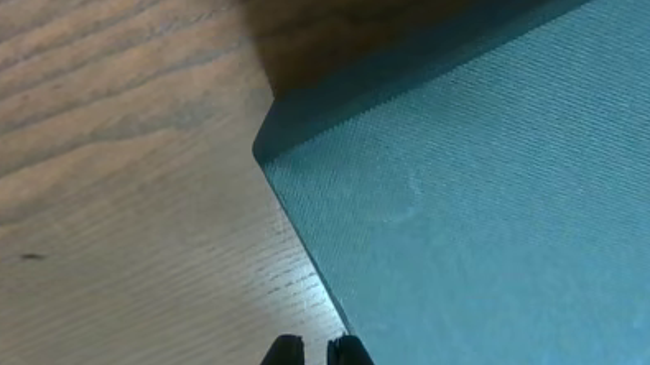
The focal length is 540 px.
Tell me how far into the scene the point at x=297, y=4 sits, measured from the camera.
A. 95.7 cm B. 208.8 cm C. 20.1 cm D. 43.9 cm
C
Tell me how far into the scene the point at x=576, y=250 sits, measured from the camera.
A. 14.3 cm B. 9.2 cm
A
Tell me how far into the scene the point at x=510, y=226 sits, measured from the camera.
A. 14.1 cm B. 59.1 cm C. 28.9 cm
A
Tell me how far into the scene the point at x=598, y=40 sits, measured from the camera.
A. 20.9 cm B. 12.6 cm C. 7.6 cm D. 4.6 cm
B
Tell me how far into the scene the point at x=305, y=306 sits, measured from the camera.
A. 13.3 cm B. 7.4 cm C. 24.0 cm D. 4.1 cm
C
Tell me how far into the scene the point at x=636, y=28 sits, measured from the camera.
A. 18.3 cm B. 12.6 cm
B
